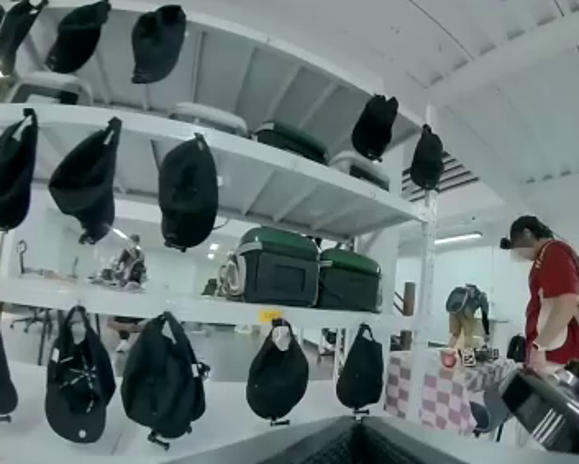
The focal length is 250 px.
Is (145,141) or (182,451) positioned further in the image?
(145,141)

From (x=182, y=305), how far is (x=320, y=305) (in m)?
0.50

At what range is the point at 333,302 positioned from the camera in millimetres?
889

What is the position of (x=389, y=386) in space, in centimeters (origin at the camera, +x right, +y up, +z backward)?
(57.4, -91.5, -120.2)

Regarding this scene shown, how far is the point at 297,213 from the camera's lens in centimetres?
118.0

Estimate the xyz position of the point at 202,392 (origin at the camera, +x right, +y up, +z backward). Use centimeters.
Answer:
(-21.4, -34.5, -48.7)

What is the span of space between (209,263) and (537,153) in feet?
16.97

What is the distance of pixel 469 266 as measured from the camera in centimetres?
381.7

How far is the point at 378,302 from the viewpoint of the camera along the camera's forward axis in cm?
93.5

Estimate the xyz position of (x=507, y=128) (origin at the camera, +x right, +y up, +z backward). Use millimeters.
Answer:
(2060, 1196, -1902)

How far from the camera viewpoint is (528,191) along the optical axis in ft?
8.08

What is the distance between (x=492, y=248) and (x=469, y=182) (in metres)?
1.32

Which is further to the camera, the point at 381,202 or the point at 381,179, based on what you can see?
the point at 381,179

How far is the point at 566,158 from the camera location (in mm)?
1806

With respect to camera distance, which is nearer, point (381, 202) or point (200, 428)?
point (200, 428)

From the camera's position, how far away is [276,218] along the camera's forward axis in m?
1.27

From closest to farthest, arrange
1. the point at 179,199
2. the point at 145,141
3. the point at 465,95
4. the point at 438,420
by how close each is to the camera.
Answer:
the point at 179,199 → the point at 145,141 → the point at 438,420 → the point at 465,95

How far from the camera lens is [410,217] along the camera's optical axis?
89.2 cm

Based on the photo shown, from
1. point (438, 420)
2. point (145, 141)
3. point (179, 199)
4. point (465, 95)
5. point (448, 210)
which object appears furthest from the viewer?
point (448, 210)

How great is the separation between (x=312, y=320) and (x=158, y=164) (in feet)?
2.32

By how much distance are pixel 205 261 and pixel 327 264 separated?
160.28 inches

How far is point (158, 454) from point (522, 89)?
299.3 centimetres

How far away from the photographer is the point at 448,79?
1.68 metres
